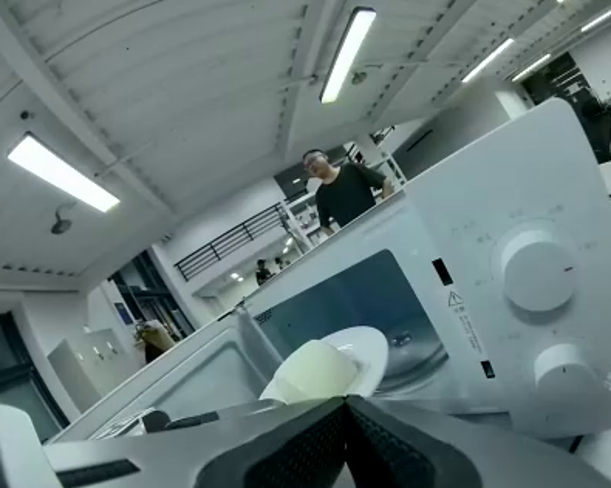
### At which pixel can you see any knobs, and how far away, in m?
<537, 271>, 0.08 m

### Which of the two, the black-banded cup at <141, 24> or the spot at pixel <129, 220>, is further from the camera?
Not in view.

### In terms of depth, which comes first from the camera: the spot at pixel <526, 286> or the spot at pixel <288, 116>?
The spot at pixel <526, 286>.

